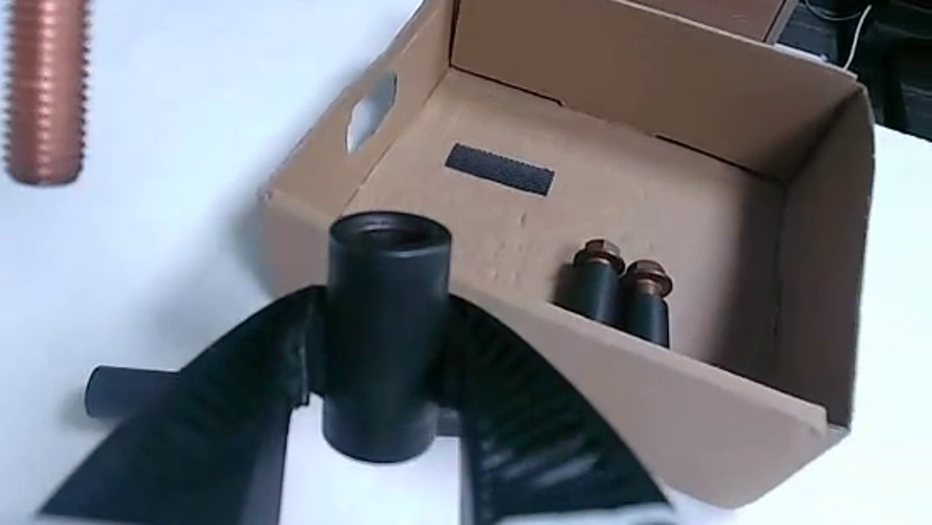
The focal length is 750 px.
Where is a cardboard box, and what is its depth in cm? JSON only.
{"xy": [699, 146], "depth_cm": 37.2}
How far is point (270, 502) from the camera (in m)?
0.100
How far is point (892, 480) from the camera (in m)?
0.266
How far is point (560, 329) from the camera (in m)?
0.225
